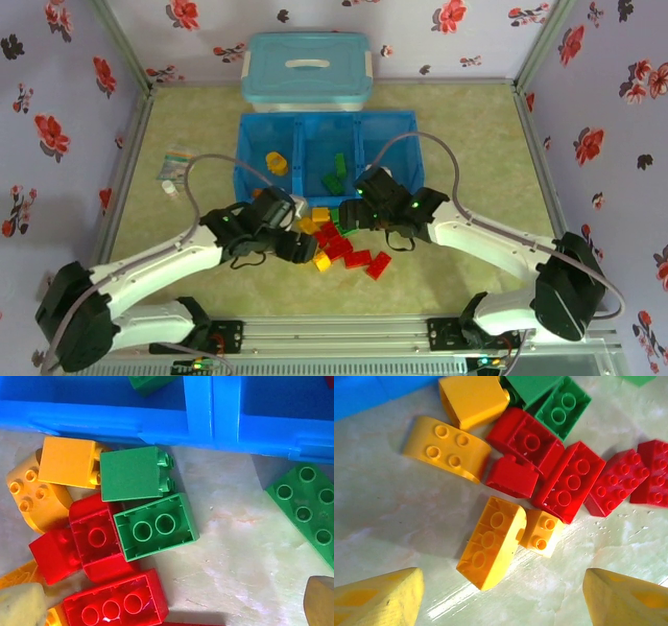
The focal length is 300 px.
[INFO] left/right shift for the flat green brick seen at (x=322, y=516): right by 85 mm
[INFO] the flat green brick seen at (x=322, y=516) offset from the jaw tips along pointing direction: 73 mm
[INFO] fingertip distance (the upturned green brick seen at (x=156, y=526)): 94 mm
